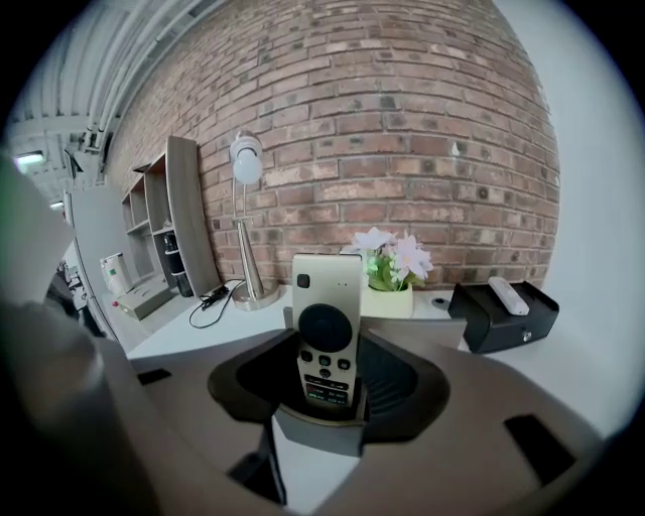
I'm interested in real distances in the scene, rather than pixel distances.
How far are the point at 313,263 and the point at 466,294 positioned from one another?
1.123 feet

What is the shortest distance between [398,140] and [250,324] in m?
0.591

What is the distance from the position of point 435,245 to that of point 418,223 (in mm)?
82

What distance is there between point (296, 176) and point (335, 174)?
0.109 meters

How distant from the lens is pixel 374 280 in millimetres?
281

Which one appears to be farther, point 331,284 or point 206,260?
point 206,260

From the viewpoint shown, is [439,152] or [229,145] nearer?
[439,152]

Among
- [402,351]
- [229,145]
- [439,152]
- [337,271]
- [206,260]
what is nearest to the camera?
[402,351]

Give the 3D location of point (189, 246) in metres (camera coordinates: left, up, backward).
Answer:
(0.502, 0.038, -0.452)

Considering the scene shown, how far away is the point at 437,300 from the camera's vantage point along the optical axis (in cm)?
35.8

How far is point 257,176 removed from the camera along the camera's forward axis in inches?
8.86

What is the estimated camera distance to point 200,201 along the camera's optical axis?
480mm

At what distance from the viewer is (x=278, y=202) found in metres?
0.434

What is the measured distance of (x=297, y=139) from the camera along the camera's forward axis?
1.182 ft

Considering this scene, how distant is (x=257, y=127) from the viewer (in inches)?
14.43

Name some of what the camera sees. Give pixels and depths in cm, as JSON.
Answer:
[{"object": "cream remote control", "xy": [328, 332], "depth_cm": 9.2}]

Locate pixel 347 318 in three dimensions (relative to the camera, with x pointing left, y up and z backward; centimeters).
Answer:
(-1.3, -3.8, -8.9)

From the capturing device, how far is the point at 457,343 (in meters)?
0.095
